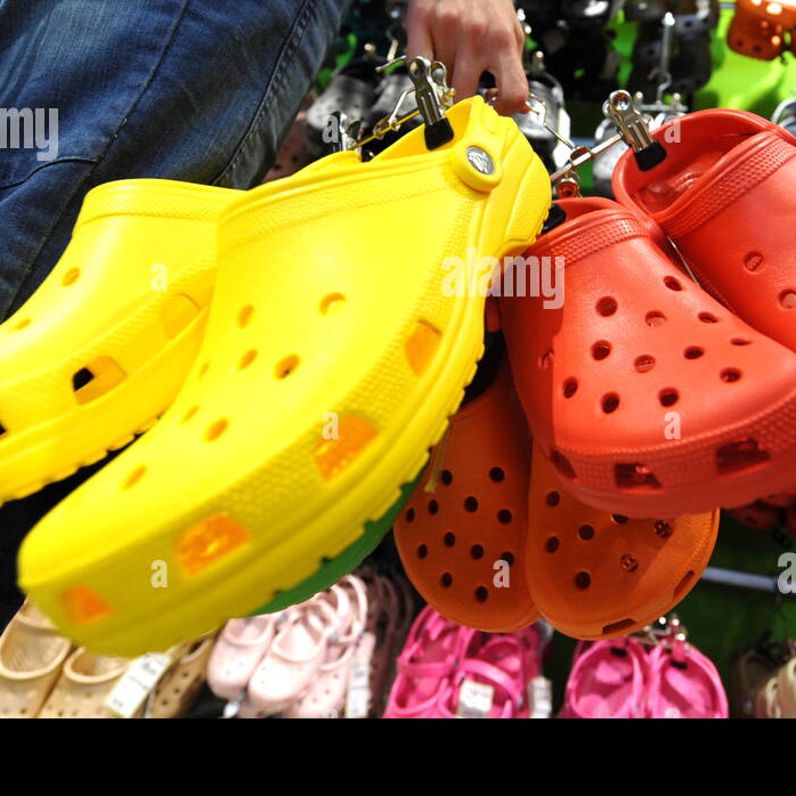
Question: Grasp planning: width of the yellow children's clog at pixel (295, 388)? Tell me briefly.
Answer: 73 mm or so.

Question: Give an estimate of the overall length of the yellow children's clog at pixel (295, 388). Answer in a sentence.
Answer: I'd put the yellow children's clog at pixel (295, 388) at 192 mm.

